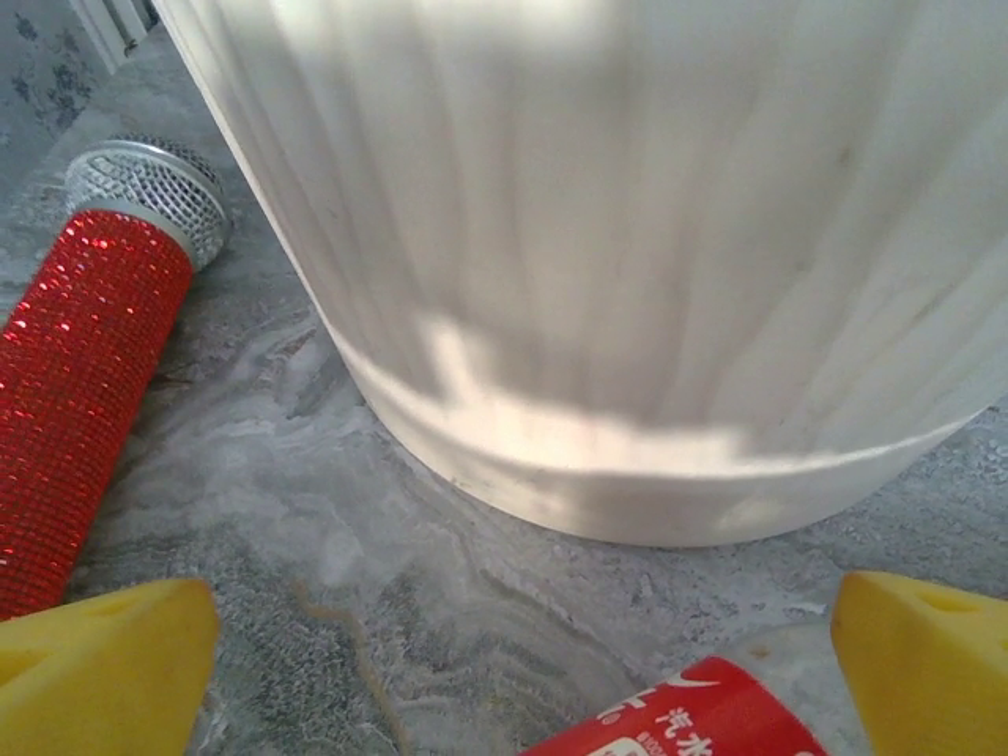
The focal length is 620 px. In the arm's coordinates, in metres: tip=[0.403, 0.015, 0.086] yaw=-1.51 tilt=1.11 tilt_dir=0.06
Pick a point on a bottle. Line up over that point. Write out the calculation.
Bottle: at (684, 717)
Going straight down, the gripper lands at: (523, 702)
Error right in the image ≈ 0.026 m
Error up in the image ≈ -0.012 m
Image right, in the arm's axes = (cos(yaw), sin(yaw)) = (cos(-1.51), sin(-1.51)) = (0.061, -0.998)
Image up, in the arm's axes = (-sin(yaw), cos(yaw)) = (0.998, 0.061)
Move = error right × image right + error up × image up = 0.026 × (0.061, -0.998) + (-0.012) × (0.998, 0.061) = (-0.010, -0.027) m
Goal = tip + move = (0.403, 0.015) + (-0.010, -0.027) = (0.393, -0.012) m
Length of the move = √((-0.010)² + (-0.027)²) = 0.029 m
Lined up to begin with (within 0.02 m)? 0.029 ≥ 0.02, so no
